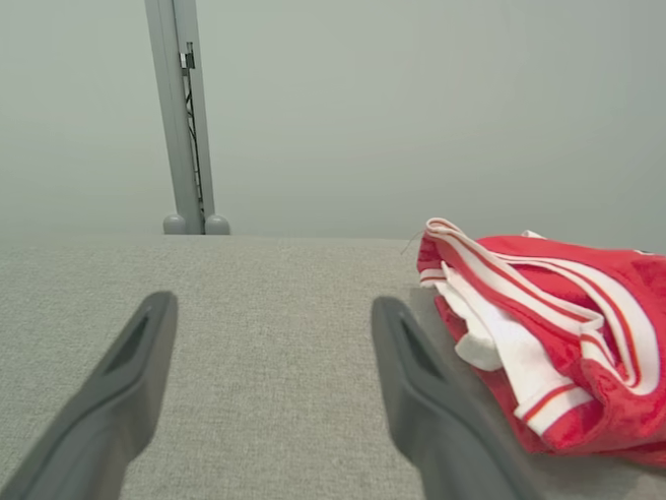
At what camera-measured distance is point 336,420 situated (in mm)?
279

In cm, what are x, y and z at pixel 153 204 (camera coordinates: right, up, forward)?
(-29.1, 7.5, 79.3)

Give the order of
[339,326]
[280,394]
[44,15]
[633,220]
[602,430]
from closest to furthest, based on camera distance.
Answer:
[602,430] → [280,394] → [339,326] → [44,15] → [633,220]

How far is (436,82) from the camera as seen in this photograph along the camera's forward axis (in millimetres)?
701

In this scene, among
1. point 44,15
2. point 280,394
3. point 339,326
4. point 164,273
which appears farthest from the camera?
point 44,15

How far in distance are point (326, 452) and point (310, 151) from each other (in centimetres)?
55.2

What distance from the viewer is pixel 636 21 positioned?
0.661 meters

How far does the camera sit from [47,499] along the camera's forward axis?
0.191 feet

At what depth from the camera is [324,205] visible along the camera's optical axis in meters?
0.790

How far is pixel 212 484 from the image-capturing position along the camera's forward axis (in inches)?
9.44

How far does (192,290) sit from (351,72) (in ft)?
1.403

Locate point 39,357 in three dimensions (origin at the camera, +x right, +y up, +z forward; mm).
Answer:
(-196, -71, 311)

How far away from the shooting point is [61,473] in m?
0.062

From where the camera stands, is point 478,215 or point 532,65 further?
point 478,215

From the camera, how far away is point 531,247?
0.356 metres

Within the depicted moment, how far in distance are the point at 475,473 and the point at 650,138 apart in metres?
0.793

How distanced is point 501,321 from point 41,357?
11.36 inches

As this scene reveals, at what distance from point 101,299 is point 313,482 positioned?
231mm

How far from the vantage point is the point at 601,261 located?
0.311 meters

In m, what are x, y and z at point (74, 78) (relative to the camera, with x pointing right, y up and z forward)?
(-0.374, 0.250, 0.703)

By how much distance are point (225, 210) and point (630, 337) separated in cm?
63.5

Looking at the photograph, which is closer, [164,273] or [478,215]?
[164,273]
